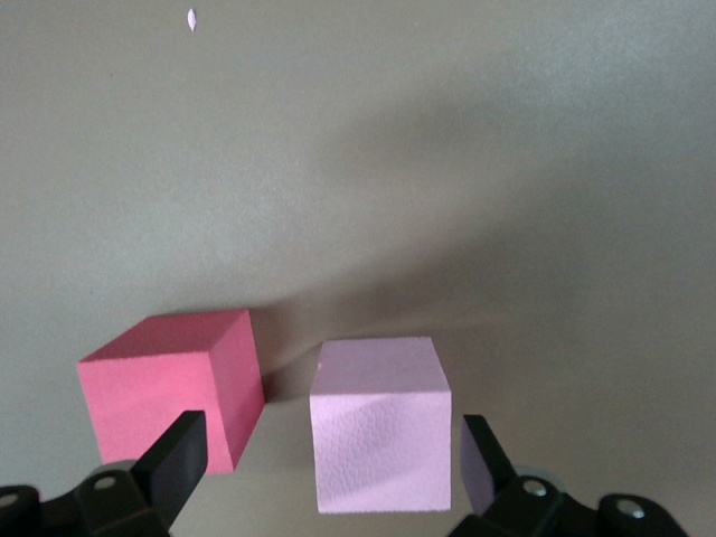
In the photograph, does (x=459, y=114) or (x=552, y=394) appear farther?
(x=552, y=394)

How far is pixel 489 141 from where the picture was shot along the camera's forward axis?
21.8 cm

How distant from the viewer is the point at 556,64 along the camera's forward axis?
210 mm

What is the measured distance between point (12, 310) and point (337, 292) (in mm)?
185

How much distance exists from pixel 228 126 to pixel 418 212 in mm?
107

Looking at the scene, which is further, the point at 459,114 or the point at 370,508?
the point at 459,114

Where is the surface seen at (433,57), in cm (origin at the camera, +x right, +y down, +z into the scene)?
(3.5, -10.5, 21.1)

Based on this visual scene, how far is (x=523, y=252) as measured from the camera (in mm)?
230

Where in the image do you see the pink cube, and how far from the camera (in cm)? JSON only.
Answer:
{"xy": [380, 436], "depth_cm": 18.8}

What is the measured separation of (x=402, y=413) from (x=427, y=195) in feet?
0.358

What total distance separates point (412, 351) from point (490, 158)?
0.107 meters

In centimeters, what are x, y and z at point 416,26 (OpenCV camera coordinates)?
(2.7, -11.9, 20.8)

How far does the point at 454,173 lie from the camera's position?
222mm

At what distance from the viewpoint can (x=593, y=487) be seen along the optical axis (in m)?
0.260

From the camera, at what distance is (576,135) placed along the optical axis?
21.7cm

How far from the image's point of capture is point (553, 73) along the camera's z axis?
0.211 metres

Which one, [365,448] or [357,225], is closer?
[365,448]

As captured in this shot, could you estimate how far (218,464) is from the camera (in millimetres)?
194
